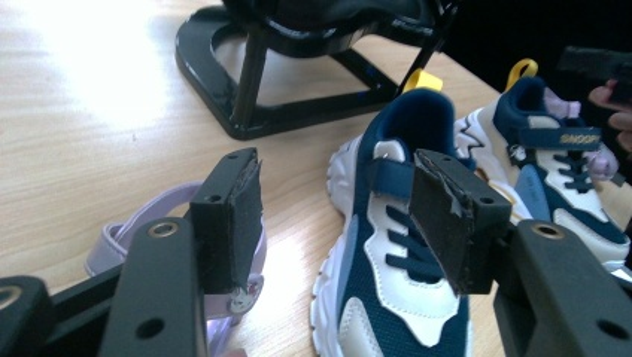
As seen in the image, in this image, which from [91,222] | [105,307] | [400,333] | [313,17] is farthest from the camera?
[313,17]

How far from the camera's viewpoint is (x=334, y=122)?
354 millimetres

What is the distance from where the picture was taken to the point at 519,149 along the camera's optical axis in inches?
12.85

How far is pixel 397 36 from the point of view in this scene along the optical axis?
1.041 ft

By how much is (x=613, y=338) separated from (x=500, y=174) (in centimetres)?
33.9

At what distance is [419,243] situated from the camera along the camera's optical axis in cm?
18.0

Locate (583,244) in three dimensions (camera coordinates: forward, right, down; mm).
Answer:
(66, 55, 14)

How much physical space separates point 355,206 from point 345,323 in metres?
0.069

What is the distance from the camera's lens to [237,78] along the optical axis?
1.150ft

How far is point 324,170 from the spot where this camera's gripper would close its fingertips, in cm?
18.7

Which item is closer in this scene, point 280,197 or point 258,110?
point 280,197

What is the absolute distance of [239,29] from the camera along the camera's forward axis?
0.422 m

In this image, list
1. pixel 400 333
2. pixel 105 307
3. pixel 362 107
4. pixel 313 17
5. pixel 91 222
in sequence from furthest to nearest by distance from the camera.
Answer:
pixel 362 107 → pixel 313 17 → pixel 91 222 → pixel 400 333 → pixel 105 307

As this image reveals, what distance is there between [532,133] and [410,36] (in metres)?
0.154

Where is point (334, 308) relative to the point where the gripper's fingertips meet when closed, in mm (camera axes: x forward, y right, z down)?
(64, 5, 74)

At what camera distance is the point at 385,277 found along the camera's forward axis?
0.173 meters

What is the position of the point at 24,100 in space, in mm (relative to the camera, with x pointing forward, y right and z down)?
(238, -216, -58)

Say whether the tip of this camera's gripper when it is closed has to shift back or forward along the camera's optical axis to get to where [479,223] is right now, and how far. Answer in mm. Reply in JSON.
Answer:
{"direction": "back", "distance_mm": 30}

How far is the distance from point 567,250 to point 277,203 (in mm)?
203

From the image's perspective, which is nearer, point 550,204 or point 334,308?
point 334,308

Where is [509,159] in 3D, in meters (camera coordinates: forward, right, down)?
(0.336, 0.201, -0.020)

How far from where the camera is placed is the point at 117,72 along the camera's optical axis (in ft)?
0.960

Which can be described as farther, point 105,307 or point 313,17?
point 313,17

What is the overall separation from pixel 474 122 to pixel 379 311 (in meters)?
0.306

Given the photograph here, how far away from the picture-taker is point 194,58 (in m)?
0.328

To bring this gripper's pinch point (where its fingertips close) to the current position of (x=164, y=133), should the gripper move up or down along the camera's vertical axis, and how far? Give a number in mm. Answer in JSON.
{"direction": "up", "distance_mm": 32}
